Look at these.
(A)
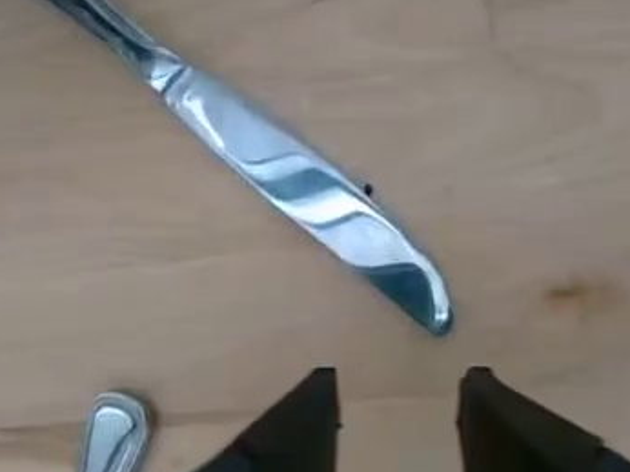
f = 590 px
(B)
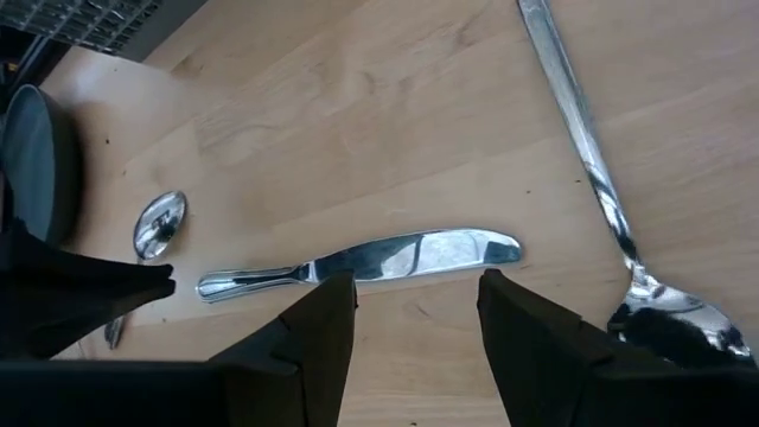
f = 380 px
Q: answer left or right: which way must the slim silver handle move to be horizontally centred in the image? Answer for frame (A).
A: Right.
